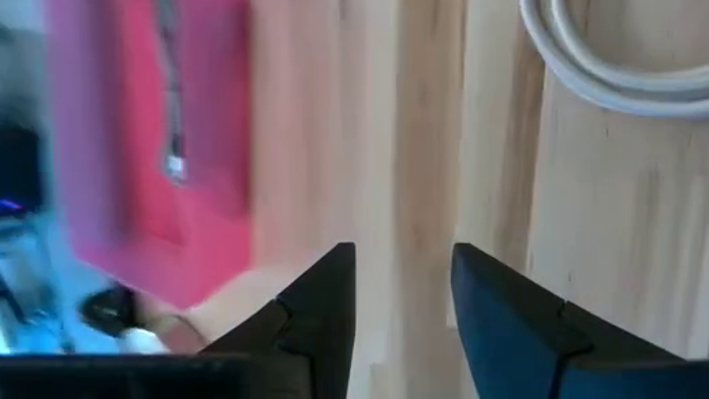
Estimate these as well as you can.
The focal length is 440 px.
Of the spot at x=473, y=339 and the spot at x=142, y=62, the more distant from the viewpoint is the spot at x=142, y=62.
Relative to the camera, the spot at x=599, y=97 sits at a depth of 0.203 meters.
The camera is separated from the spot at x=306, y=3 by 0.304 meters.
From the lens, the spot at x=64, y=273 is about 2.548 meters away.
